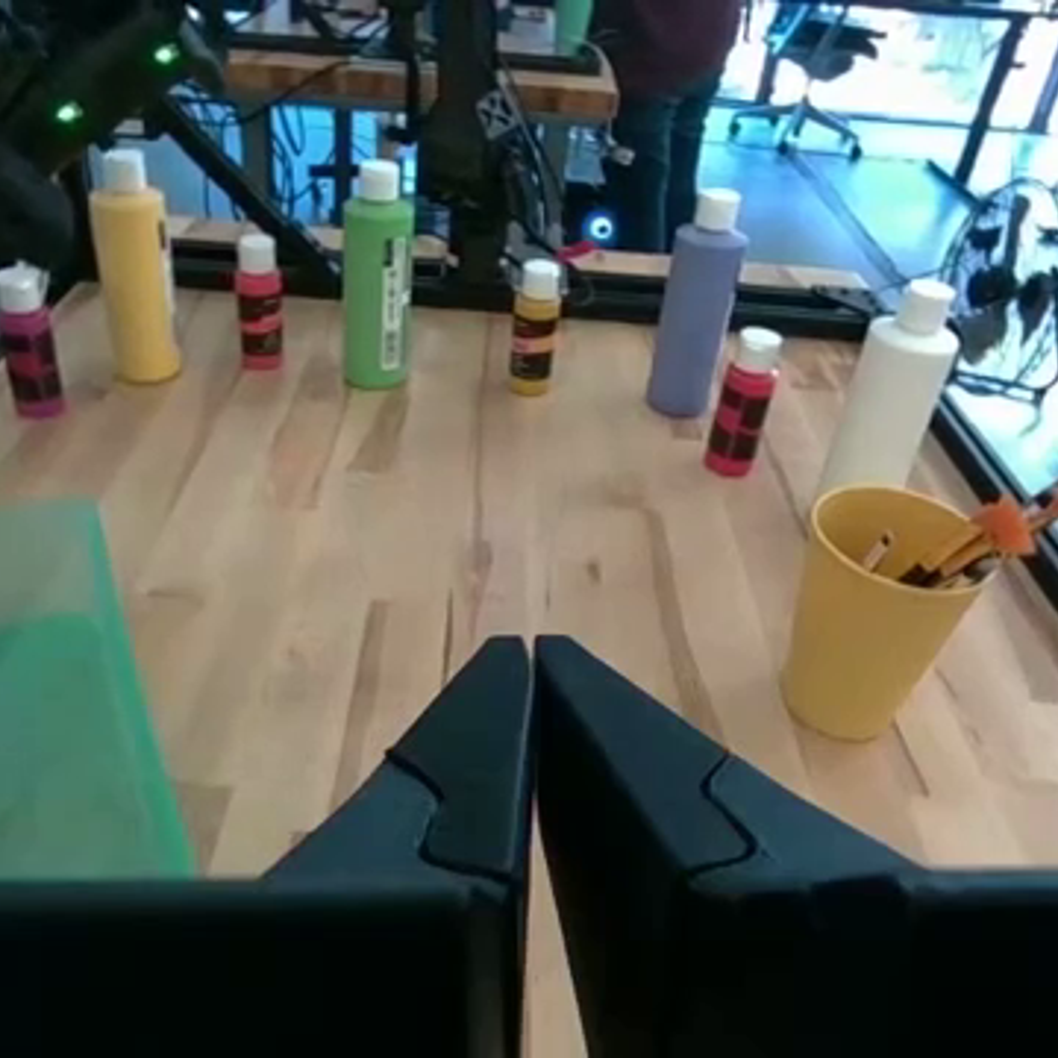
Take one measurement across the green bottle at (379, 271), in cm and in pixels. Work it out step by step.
Physical size ≈ 15.9 cm
Opposite edges: (379, 163), (379, 386)
Size in pixels = 386 − 163 = 223 px
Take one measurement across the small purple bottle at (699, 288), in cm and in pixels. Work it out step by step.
Physical size ≈ 16.6 cm
Opposite edges: (671, 416), (722, 190)
Size in pixels = √((722 − 671)² + (416 − 190)²) = 232 px
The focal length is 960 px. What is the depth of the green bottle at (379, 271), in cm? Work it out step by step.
Distance from the camera = focal length × physical size ÷ size in pixels = 960 × 15.9 ÷ 223 = 68.4 cm
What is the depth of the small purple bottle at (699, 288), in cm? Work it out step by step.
Distance from the camera = focal length × physical size ÷ size in pixels = 960 × 16.6 ÷ 232 = 68.7 cm
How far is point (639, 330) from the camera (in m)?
0.860
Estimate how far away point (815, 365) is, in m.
0.823
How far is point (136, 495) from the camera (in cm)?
60.2
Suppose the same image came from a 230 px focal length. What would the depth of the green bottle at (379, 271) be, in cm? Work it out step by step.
Distance from the camera = focal length × physical size ÷ size in pixels = 230 × 15.9 ÷ 223 = 16.4 cm
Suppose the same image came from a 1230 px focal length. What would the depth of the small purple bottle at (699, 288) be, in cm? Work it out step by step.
Distance from the camera = focal length × physical size ÷ size in pixels = 1230 × 16.6 ÷ 232 = 88.0 cm
